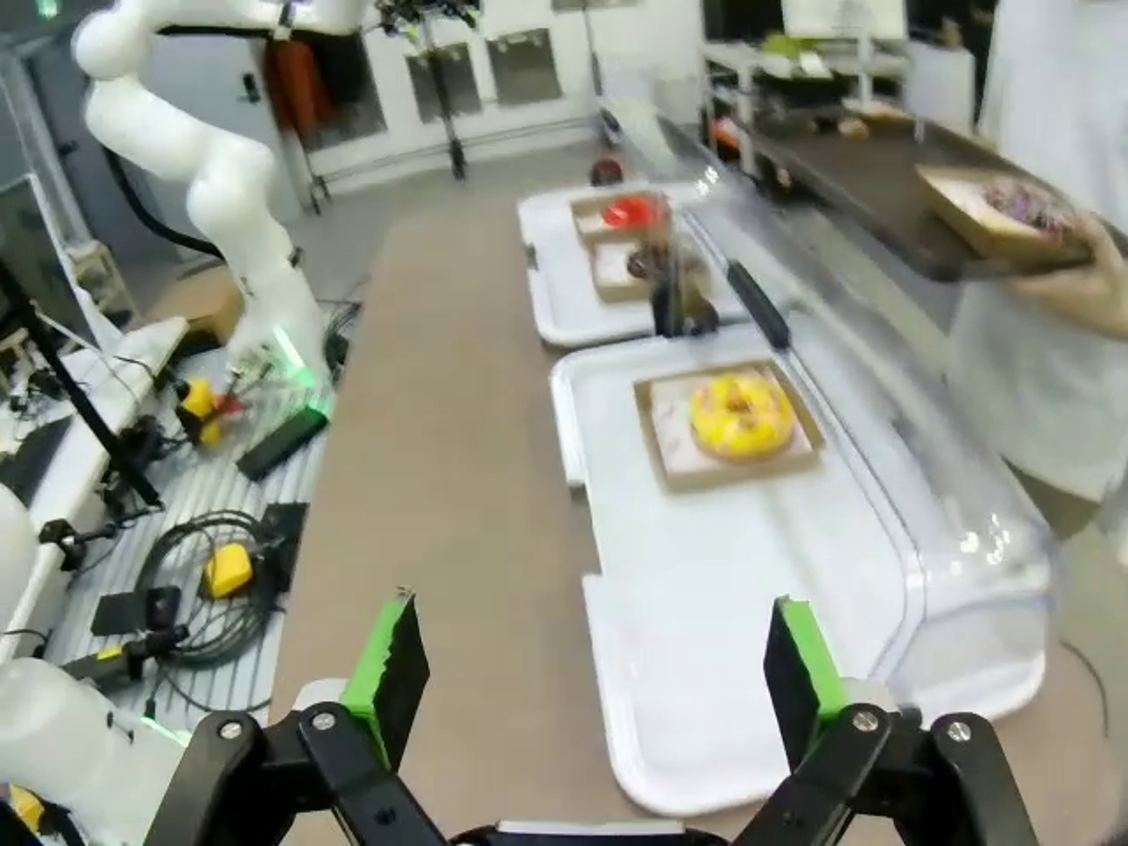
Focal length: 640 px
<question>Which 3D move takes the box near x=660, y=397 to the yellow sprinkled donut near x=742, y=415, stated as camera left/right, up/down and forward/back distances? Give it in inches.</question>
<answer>Right by 2.5 in / down by 0.7 in / back by 2.6 in.</answer>
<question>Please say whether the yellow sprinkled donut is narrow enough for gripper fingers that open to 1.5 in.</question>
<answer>No.</answer>
